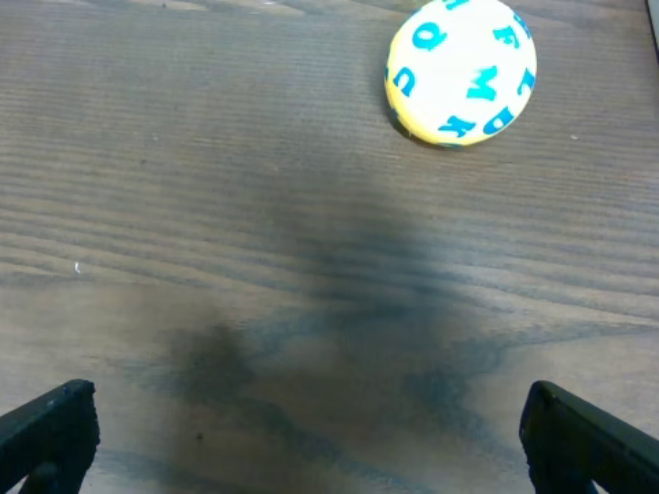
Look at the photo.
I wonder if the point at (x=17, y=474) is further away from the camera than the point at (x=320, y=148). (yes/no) No.
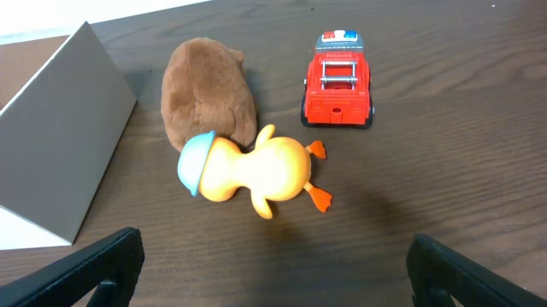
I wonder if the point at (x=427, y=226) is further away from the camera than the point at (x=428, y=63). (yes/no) No.
